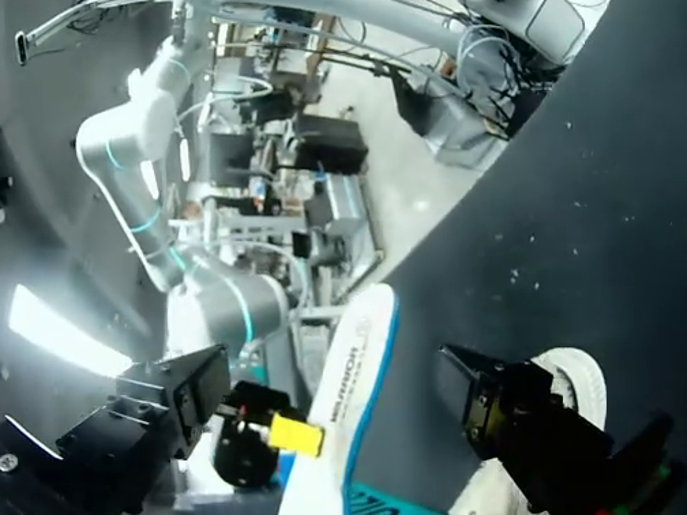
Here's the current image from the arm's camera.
Quick check: how far is the spot at pixel (554, 327) from the spot at pixel (558, 168)? Report lengths in m.
0.13m

Which is nearer in depth, the spot at pixel (115, 267) or the spot at pixel (558, 168)?
The spot at pixel (558, 168)

At what distance from the camera does the spot at pixel (117, 71) appear? Report lengths in m.
2.34m

